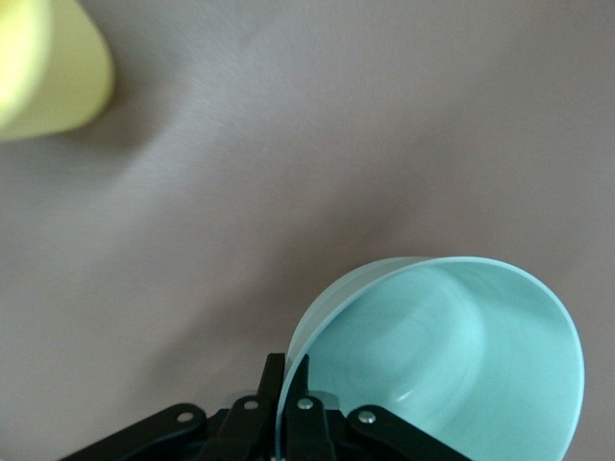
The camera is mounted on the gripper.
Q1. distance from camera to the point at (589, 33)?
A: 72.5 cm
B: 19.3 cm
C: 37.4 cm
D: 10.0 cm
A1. B

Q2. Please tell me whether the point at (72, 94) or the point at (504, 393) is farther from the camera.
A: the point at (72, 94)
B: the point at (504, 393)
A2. B

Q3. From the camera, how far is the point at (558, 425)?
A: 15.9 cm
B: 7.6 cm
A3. A

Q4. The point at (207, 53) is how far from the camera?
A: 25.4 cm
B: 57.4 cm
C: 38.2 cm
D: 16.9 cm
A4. D

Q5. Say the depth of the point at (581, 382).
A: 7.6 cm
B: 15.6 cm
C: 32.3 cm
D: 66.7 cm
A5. B

